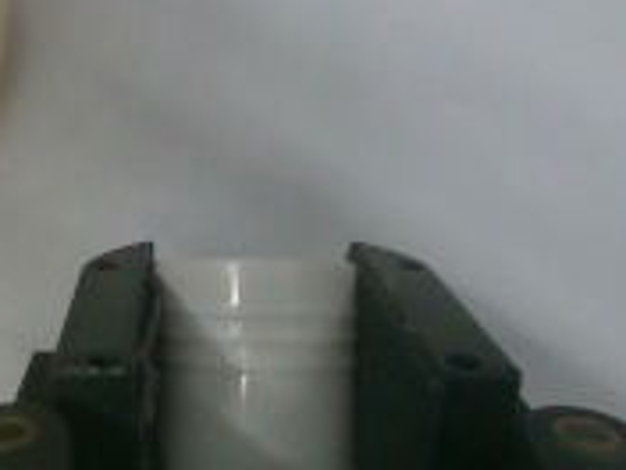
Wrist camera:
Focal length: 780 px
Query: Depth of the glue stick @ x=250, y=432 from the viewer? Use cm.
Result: 8.8
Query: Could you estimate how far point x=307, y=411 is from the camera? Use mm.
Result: 91
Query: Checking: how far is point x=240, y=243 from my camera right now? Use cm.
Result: 15.2
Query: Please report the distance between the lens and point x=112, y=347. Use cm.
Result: 7.6
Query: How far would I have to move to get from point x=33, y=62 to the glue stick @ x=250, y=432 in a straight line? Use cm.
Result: 10.1
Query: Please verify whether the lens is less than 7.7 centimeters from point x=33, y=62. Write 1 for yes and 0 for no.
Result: 0
